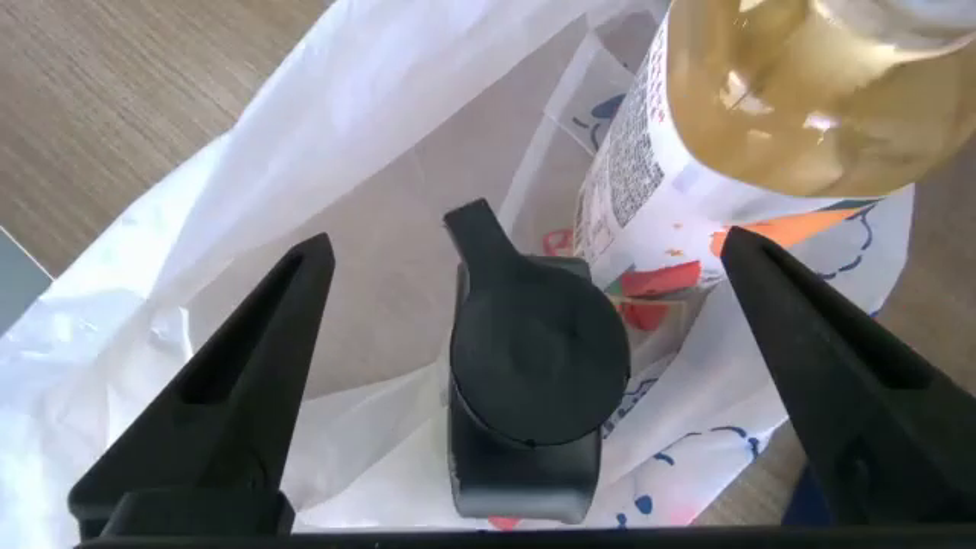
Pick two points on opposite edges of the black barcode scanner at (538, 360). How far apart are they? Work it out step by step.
Actual size ~ 3.0 cm
Endpoints: (450, 362), (628, 359)
Size in the image = sqrt((628 - 450)**2 + (362 - 359)**2) = 178 px
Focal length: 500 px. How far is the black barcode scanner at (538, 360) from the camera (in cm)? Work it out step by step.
Distance = focal length * actual size / size in the image = 500 * 3.0 / 178 = 8.4 cm
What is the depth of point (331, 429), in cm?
19.9
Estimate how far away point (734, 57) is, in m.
0.100
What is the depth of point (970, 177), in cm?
25.6
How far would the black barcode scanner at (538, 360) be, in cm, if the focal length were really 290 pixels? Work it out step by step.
Distance = focal length * actual size / size in the image = 290 * 3.0 / 178 = 4.9 cm
